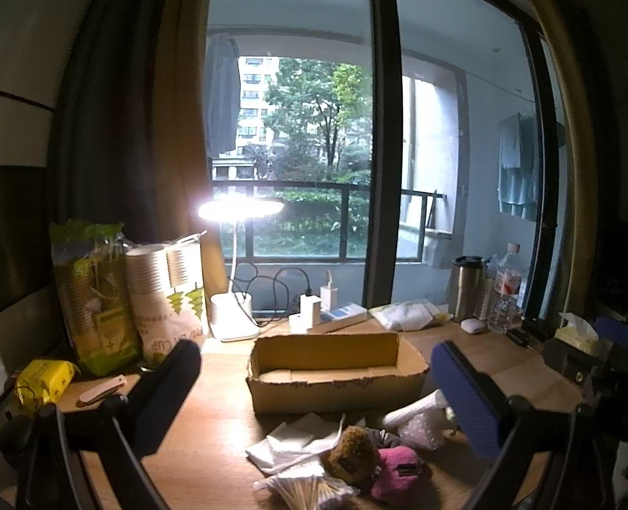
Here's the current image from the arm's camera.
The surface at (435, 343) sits 0.556 metres from the camera.
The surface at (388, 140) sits 0.707 metres from the camera.
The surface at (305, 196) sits 0.762 metres from the camera.
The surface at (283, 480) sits 0.212 metres from the camera.
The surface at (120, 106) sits 0.417 metres from the camera.
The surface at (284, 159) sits 0.729 metres from the camera.
